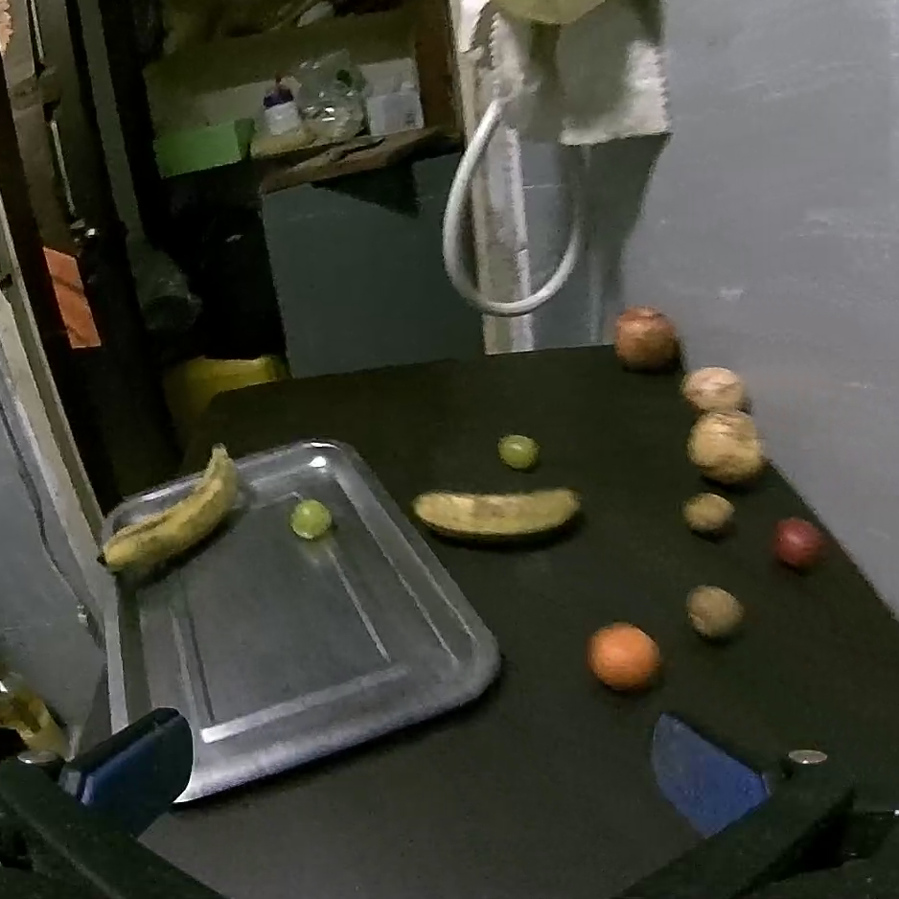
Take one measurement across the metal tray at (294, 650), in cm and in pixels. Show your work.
Physical size ≈ 20.4 cm
Edge pixels: (109, 670), (432, 553)
Size in the image = √((432 - 109)² + (670 - 553)²) = 344 px
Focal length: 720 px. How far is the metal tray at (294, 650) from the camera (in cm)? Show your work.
Distance = focal length × physical size / size in the image = 720 × 20.4 / 344 = 42.7 cm
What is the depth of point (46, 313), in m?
0.98
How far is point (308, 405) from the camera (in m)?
0.66
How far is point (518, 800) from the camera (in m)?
0.31
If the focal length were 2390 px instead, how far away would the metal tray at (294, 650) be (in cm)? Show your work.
Distance = focal length × physical size / size in the image = 2390 × 20.4 / 344 = 141.7 cm
